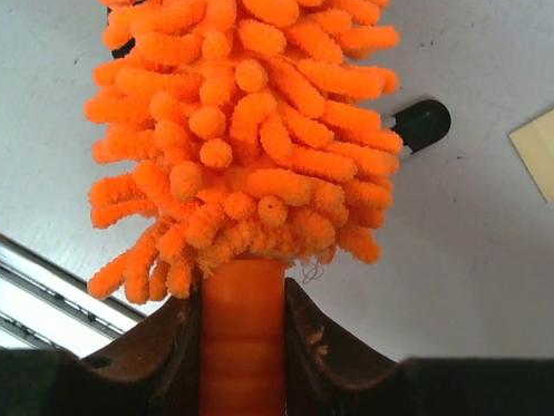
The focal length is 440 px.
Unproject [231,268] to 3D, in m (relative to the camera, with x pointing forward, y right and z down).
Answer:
(0.122, -0.013, 0.017)

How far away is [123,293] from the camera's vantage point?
0.280 metres

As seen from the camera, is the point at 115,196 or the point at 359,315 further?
the point at 359,315

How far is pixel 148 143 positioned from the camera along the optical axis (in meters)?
0.120

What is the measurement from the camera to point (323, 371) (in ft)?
0.229

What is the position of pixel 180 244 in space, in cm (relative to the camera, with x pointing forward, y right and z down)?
(11.6, -2.6, 1.0)

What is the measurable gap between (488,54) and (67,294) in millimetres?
316

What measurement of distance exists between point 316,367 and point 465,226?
0.243 m

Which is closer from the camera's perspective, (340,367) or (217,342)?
(340,367)

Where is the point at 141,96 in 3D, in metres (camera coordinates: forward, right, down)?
(0.119, -0.037, -0.030)

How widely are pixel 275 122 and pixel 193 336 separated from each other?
0.059 m

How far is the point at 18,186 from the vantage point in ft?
0.928

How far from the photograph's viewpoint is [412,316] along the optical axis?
284 millimetres

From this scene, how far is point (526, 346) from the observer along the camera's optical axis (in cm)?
28.5

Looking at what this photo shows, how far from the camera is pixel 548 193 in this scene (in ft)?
0.949

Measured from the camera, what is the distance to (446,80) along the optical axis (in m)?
0.294

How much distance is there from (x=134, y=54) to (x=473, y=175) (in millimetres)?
236

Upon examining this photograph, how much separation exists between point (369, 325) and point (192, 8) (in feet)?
0.734

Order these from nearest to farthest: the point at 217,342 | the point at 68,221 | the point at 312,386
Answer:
the point at 312,386
the point at 217,342
the point at 68,221

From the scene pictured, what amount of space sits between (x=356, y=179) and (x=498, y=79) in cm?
21.5

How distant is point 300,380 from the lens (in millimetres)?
83

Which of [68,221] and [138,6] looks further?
[68,221]

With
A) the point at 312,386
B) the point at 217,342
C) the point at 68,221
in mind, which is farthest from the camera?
the point at 68,221
